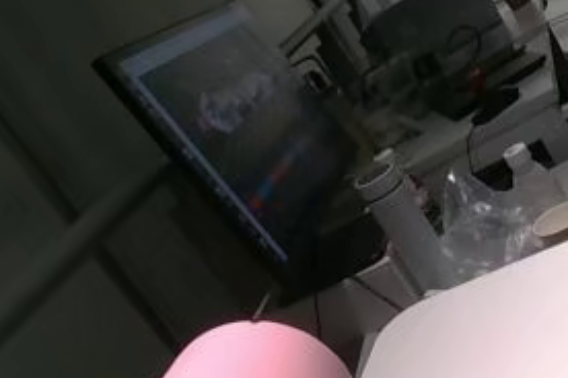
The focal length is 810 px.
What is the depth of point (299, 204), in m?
1.246
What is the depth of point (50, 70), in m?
1.542
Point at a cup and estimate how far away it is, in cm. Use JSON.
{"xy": [560, 222], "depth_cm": 103.0}
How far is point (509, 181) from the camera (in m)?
1.501
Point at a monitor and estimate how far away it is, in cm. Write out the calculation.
Location: (208, 87)
Edge pixels: (164, 31), (320, 217)
Size in pixels = √((320 - 164)² + (217 - 31)²) = 243 px
Actual size ≈ 36.9 cm
Depth = focal length · actual size / size in pixels = 810 · 36.9 / 243 = 123.0 cm
